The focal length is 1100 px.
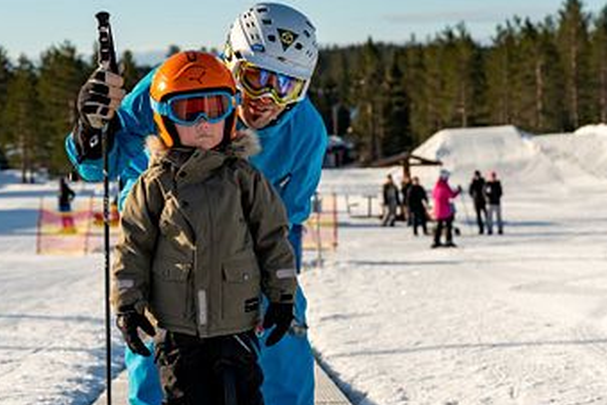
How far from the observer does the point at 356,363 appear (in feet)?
31.4

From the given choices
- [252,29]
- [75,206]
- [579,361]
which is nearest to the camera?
[252,29]

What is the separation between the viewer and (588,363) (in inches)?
360

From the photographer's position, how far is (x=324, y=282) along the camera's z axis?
16.9 meters

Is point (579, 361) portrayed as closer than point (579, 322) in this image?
Yes

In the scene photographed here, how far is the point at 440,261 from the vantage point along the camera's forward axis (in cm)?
2081

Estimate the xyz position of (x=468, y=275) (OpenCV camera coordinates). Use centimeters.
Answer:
(260, 115, 1784)

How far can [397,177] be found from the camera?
215 feet

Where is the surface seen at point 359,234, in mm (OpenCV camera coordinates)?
(1463, 837, 29362)

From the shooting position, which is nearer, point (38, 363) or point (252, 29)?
point (252, 29)

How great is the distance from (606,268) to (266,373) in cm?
1466

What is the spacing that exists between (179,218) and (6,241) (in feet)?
78.1

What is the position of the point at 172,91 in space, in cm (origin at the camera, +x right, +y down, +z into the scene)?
(-49, -41, 409)

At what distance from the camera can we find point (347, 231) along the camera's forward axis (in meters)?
30.9

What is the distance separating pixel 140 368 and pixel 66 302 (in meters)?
9.66

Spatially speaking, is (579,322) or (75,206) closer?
(579,322)

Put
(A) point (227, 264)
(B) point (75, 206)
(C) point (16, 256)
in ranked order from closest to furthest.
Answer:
(A) point (227, 264) → (C) point (16, 256) → (B) point (75, 206)

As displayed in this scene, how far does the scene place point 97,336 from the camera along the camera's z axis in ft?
36.3

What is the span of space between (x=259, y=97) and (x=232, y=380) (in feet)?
4.13

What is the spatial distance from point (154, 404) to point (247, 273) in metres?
1.06

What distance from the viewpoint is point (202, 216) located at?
156 inches

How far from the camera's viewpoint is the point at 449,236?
80.1 ft

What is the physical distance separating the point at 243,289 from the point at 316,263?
1618 centimetres
